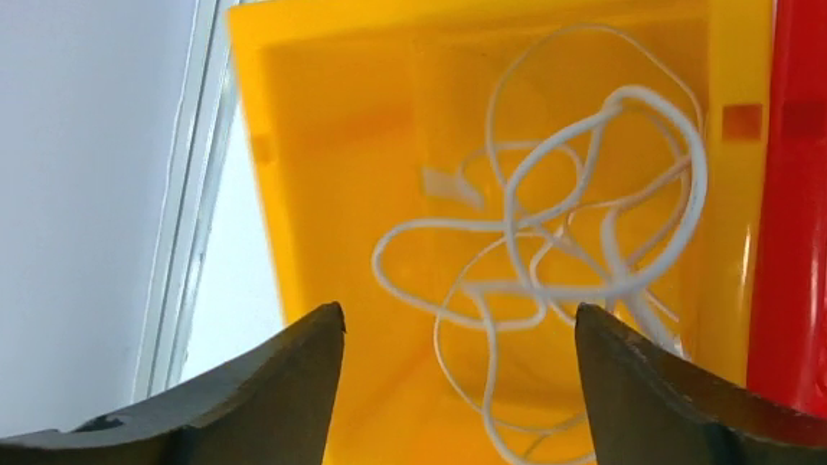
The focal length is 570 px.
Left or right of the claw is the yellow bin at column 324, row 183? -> Left
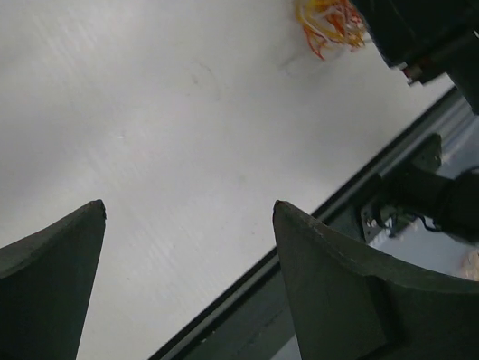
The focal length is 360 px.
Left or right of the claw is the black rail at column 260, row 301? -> Right
